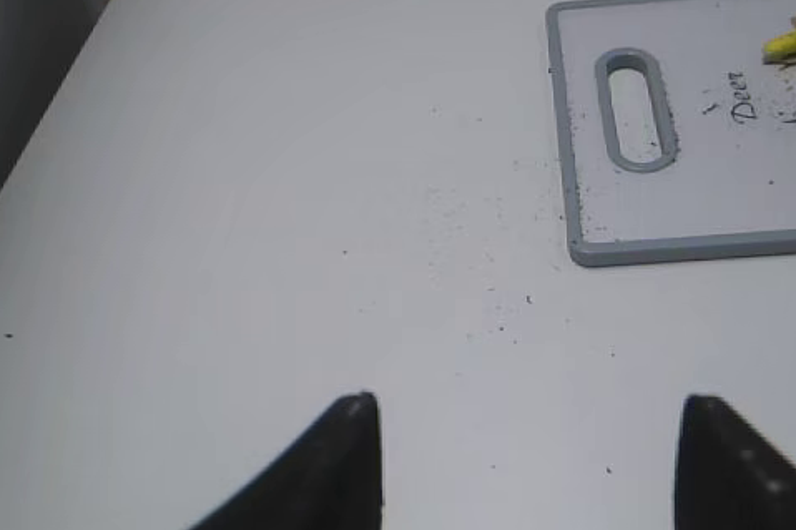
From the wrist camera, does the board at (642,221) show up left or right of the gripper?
To center on the board at (642,221), the arm must translate right.
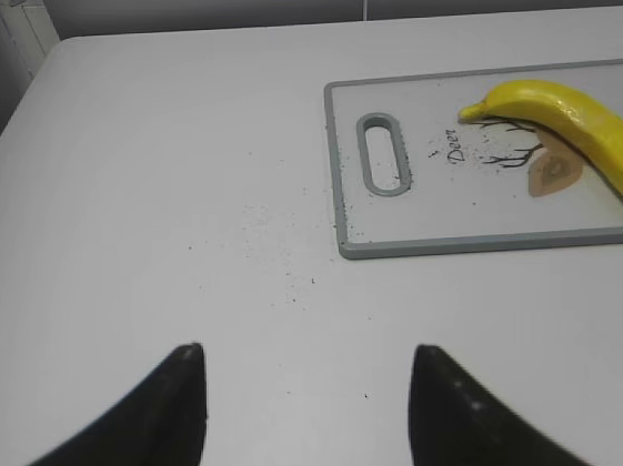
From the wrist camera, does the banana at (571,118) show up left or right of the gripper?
To center on the banana at (571,118), the arm must translate right.
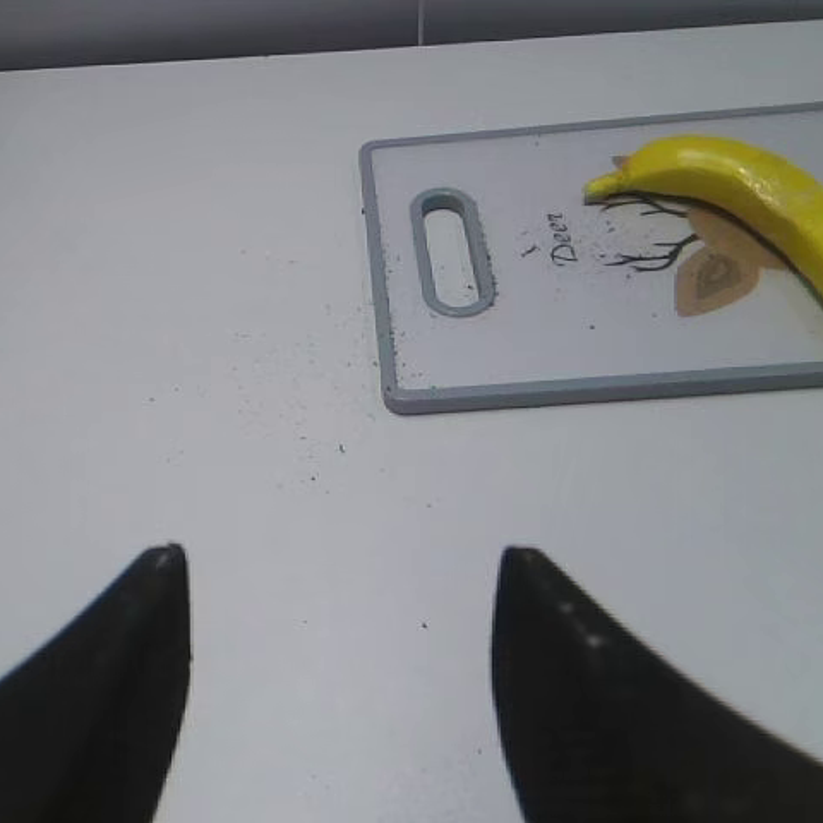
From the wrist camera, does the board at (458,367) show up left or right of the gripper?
To center on the board at (458,367), the arm must translate right.
